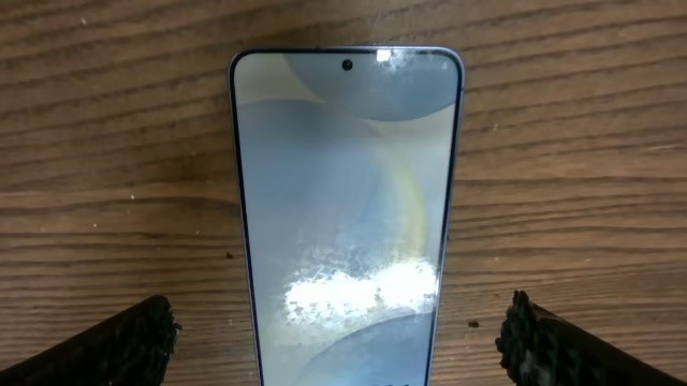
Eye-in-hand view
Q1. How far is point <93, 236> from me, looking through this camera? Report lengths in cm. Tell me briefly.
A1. The z-distance from the camera to point <93, 236> is 13.2 cm.

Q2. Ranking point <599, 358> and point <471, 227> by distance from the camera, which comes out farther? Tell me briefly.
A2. Between point <599, 358> and point <471, 227>, the more distant from the lens is point <471, 227>.

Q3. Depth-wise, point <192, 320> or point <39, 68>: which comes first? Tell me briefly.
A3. Between point <39, 68> and point <192, 320>, the nearer to the camera turns out to be point <39, 68>.

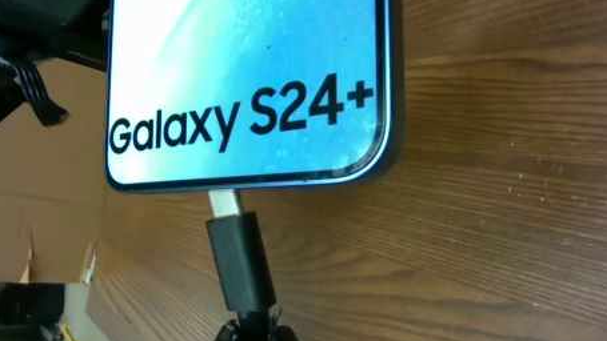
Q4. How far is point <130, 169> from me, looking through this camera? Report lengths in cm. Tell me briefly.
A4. The z-distance from the camera to point <130, 169> is 10.3 cm.

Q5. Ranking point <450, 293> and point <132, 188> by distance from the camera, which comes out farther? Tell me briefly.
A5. Between point <450, 293> and point <132, 188>, the more distant from the lens is point <450, 293>.

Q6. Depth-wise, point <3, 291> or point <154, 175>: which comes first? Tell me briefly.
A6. Between point <154, 175> and point <3, 291>, the nearer to the camera turns out to be point <154, 175>.

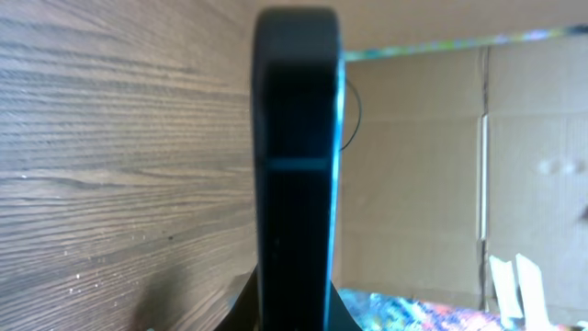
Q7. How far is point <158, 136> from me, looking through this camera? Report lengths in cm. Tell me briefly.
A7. The z-distance from the camera to point <158, 136> is 30.8 cm.

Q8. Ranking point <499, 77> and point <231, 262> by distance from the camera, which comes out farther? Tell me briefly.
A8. Between point <499, 77> and point <231, 262>, the more distant from the lens is point <499, 77>.

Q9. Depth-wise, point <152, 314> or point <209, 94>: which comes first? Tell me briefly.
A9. Between point <209, 94> and point <152, 314>, the nearer to the camera turns out to be point <152, 314>.

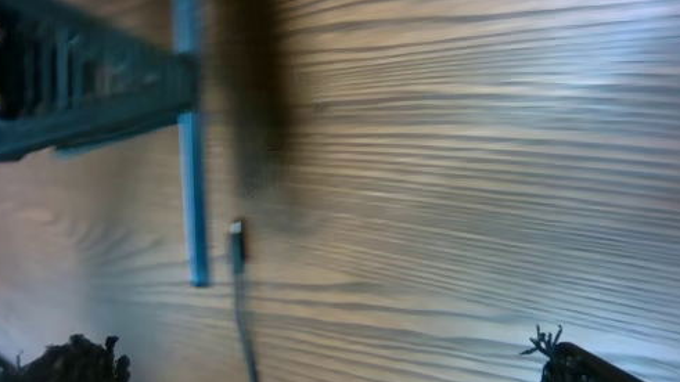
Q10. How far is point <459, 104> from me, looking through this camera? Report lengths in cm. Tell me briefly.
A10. The z-distance from the camera to point <459, 104> is 18.1 cm.

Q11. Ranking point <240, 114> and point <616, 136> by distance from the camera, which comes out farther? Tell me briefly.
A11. Between point <240, 114> and point <616, 136>, the more distant from the lens is point <240, 114>.

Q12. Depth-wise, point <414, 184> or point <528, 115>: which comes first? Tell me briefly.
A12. Between point <528, 115> and point <414, 184>, the nearer to the camera turns out to be point <528, 115>.

